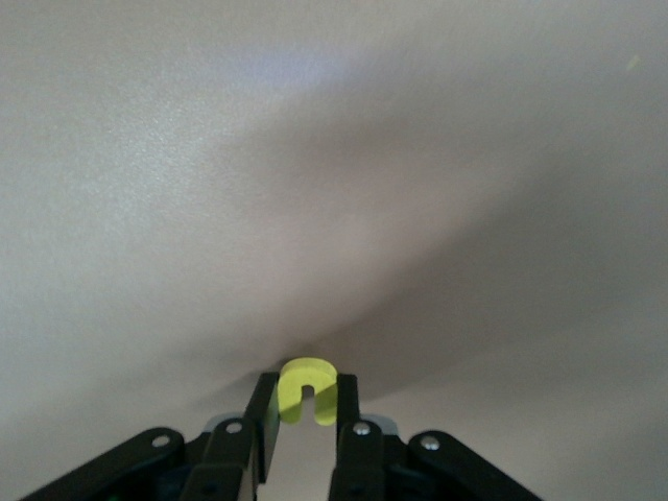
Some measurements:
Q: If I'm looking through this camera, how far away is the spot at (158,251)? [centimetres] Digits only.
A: 15.6
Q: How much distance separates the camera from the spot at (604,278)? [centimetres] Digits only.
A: 15.9
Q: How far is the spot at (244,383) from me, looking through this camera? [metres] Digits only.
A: 0.171
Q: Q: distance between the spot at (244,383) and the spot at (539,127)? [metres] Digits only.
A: 0.153
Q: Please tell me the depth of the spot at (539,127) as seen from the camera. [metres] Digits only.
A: 0.144
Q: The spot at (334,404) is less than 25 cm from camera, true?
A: yes
